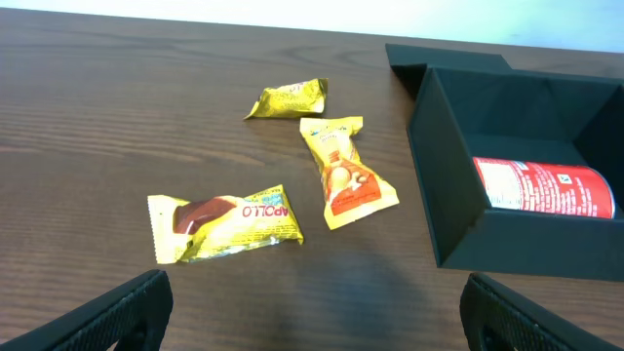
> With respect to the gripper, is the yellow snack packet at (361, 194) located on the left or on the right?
Pretty sure it's right.
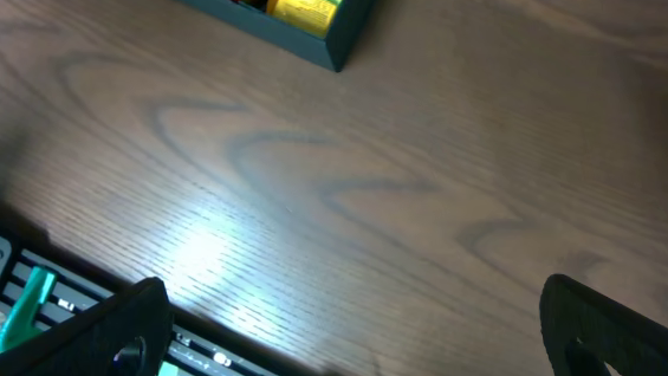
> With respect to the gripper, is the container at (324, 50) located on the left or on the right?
Pretty sure it's left.
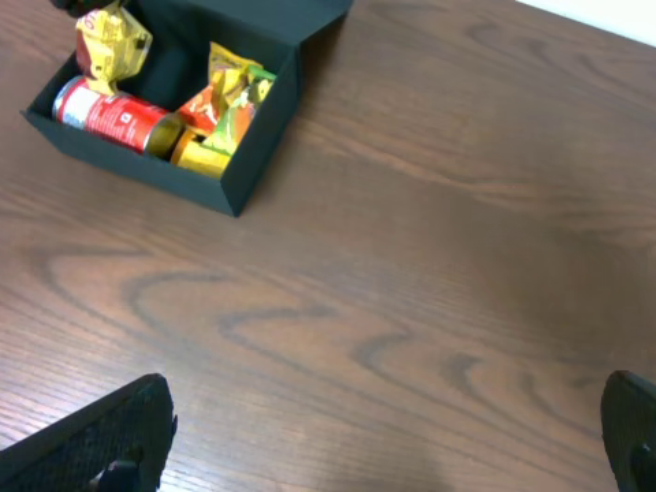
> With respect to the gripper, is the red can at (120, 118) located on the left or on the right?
Pretty sure it's left.
